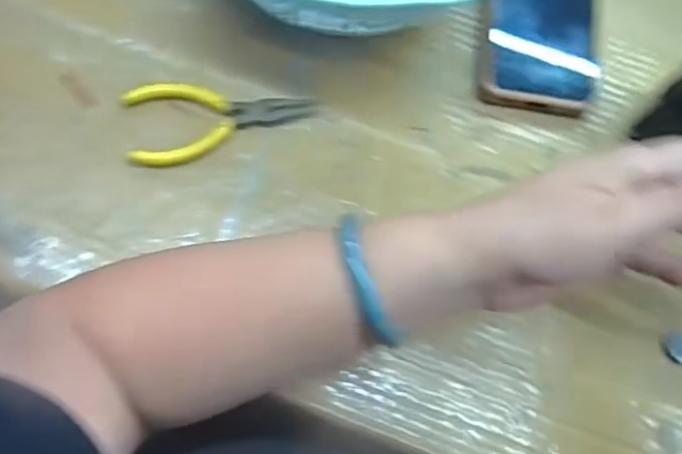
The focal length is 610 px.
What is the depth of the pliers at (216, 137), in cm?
40.6
